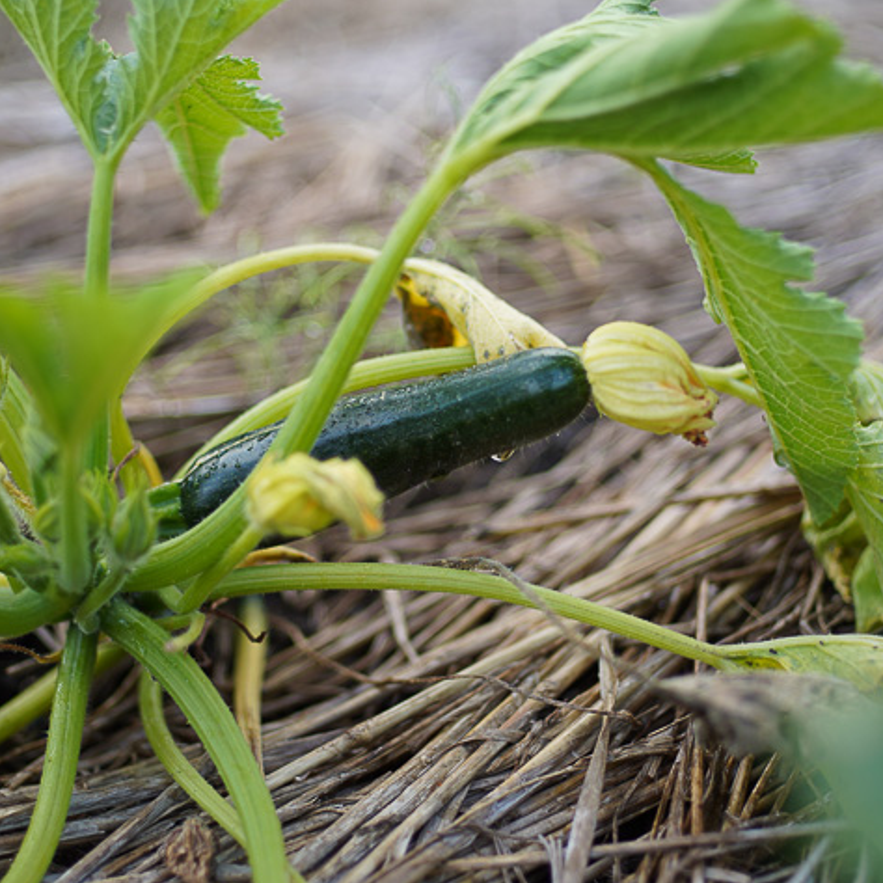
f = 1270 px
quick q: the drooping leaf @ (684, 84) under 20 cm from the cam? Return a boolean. false
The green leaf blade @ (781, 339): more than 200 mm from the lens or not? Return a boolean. true
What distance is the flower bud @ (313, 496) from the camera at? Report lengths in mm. 404 mm
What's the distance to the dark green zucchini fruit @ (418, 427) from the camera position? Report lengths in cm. 52.4 cm
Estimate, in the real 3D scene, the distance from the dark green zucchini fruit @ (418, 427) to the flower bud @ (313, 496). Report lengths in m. 0.128 m
